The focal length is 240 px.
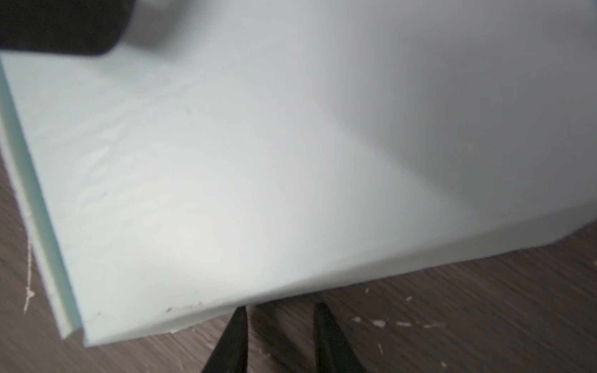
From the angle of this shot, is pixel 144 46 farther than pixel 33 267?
No

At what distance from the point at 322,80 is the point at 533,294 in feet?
0.343

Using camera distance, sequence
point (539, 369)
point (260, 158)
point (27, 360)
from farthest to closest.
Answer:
point (27, 360), point (539, 369), point (260, 158)

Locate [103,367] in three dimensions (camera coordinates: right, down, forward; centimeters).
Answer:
(-9.3, 8.1, 11.0)

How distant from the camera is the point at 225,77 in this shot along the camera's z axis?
0.058 m

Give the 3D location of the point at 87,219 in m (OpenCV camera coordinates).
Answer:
(-0.060, 0.009, 0.065)

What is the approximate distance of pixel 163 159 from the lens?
6.1cm

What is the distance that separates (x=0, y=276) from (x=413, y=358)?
0.661ft

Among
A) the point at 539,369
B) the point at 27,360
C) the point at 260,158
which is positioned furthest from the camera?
the point at 27,360

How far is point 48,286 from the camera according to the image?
0.066m

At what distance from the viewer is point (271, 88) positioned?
0.058 m

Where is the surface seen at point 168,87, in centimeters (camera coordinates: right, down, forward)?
(-3.5, -2.5, 6.0)

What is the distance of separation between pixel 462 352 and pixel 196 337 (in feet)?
0.350

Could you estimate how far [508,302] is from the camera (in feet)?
0.307

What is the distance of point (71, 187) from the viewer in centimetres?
6.5

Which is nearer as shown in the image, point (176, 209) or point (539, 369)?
point (176, 209)

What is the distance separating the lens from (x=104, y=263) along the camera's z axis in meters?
0.065

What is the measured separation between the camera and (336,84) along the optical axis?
0.058 meters

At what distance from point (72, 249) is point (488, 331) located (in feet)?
0.466

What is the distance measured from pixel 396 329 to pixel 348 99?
0.086 meters

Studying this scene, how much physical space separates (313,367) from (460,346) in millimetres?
56

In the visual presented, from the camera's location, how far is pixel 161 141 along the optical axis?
0.061 meters

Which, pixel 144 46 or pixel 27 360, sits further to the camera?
pixel 27 360
